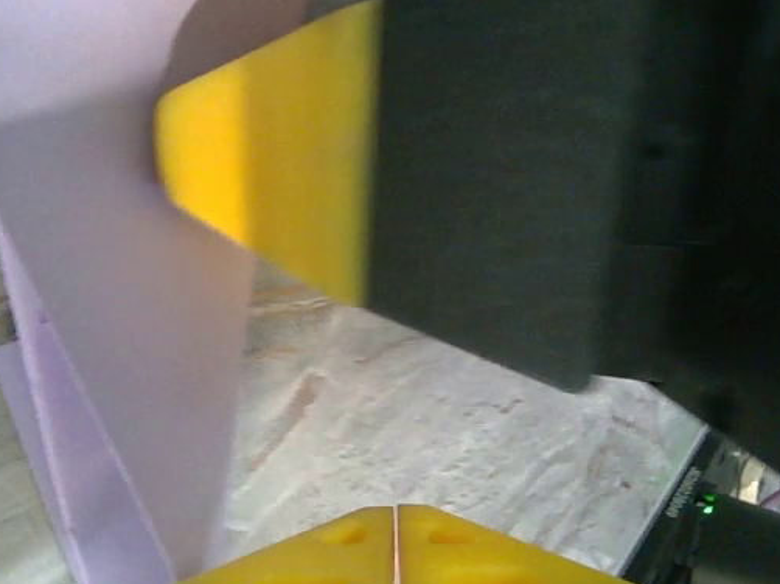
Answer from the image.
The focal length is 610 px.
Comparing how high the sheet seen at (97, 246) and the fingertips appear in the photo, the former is higher.
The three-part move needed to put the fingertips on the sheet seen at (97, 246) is 4.5 cm to the left, 4.0 cm up and 1.9 cm forward.
